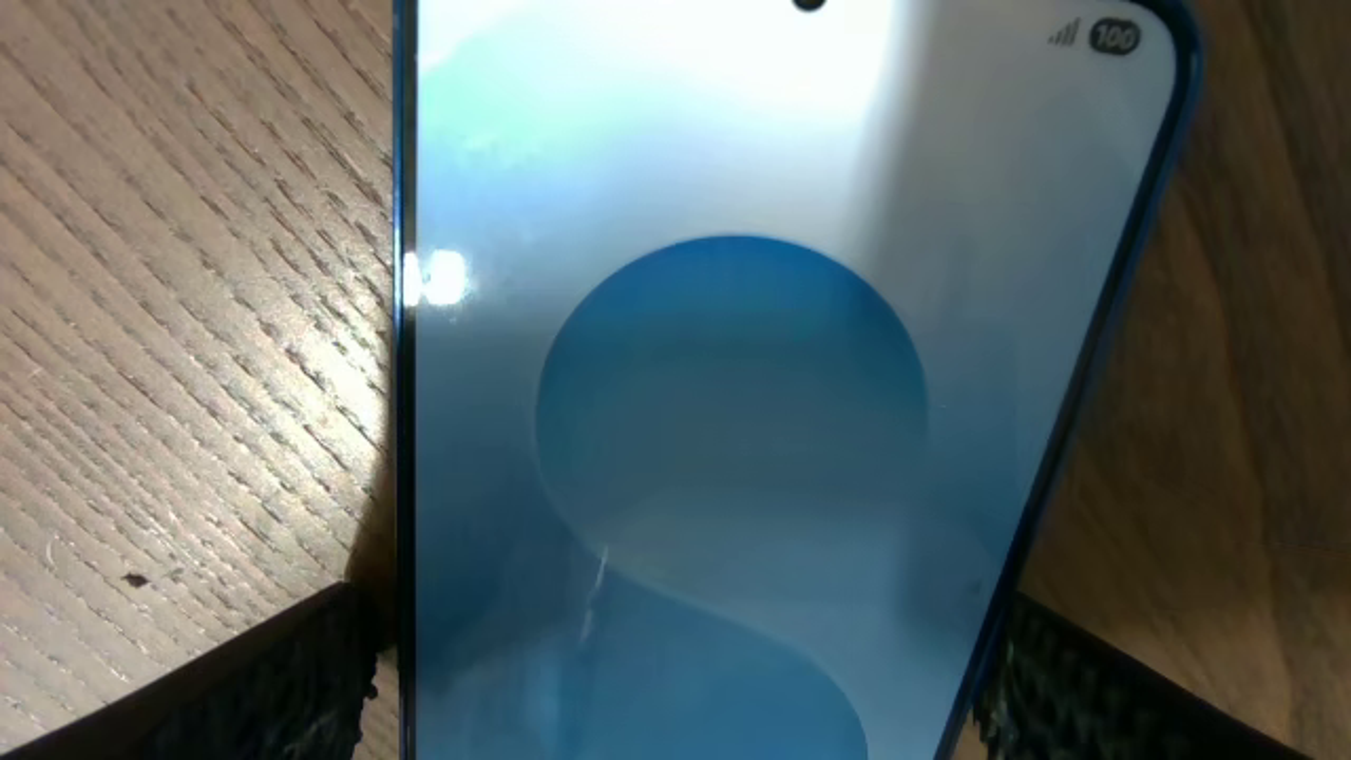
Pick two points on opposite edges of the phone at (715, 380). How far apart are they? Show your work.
Real size: about 8.4 cm
Opposite edges: (395, 380), (1083, 380)
Apparent size = 1083 - 395 = 688 px
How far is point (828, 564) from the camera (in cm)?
9.1
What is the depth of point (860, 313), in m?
0.08
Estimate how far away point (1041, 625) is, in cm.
7.9
